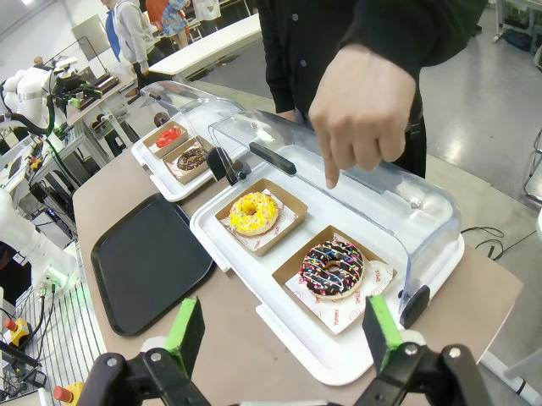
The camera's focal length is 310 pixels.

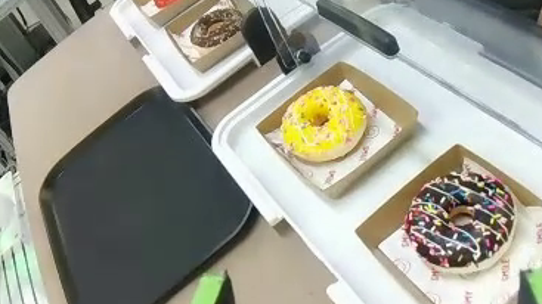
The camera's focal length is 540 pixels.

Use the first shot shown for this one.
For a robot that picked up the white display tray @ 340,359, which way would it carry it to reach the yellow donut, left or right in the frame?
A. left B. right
A
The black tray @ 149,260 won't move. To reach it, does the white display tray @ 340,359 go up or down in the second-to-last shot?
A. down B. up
B
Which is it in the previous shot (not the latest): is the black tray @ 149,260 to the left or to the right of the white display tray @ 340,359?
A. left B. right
A
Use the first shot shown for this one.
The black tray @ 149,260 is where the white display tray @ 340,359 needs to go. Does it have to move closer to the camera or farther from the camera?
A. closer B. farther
B
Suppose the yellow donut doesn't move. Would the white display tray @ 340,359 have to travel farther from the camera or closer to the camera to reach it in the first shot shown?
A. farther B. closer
A
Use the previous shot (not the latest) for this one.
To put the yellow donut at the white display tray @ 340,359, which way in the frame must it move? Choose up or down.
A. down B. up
A
